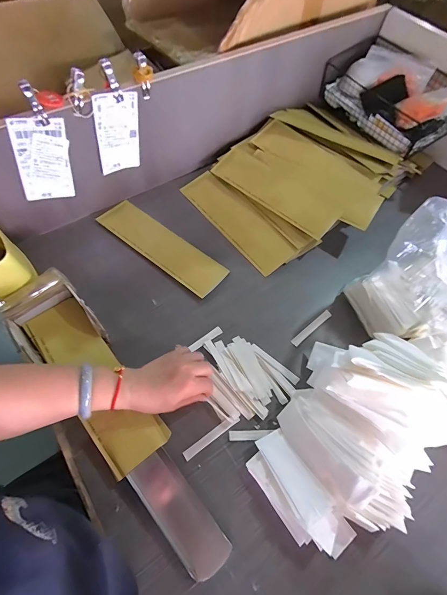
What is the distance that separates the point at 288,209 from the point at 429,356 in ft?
1.155

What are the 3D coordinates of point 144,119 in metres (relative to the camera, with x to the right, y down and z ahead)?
(-0.136, -0.308, 0.526)

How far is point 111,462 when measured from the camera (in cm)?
39.3

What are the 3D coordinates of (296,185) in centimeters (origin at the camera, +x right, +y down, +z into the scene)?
(14.8, -22.5, 60.6)

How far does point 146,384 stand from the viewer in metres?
0.379

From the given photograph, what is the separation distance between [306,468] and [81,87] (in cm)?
61.6

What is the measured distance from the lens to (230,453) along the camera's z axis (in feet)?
1.382

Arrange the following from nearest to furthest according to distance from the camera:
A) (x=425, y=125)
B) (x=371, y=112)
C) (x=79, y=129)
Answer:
(x=79, y=129), (x=425, y=125), (x=371, y=112)

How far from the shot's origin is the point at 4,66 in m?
0.656

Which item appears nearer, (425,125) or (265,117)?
(425,125)

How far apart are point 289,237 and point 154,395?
377 mm

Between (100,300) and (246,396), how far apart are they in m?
0.298

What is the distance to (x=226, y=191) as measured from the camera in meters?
0.631

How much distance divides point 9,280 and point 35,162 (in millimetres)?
194

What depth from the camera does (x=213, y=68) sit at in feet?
1.707

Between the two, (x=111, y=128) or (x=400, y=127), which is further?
(x=400, y=127)

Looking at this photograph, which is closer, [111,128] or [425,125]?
[111,128]

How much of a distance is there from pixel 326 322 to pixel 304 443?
0.721 feet

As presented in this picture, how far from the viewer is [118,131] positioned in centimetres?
51.5

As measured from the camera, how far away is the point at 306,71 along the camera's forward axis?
63.2cm

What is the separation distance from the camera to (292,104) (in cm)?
69.5

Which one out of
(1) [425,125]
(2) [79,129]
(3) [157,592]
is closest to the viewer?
(3) [157,592]

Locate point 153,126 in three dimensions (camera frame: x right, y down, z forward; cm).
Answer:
(-12.6, -30.6, 54.2)
